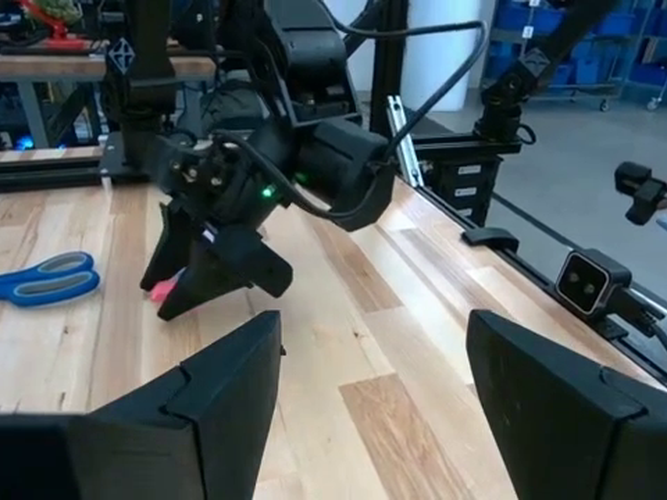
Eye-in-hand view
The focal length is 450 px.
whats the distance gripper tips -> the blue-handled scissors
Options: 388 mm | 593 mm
388 mm
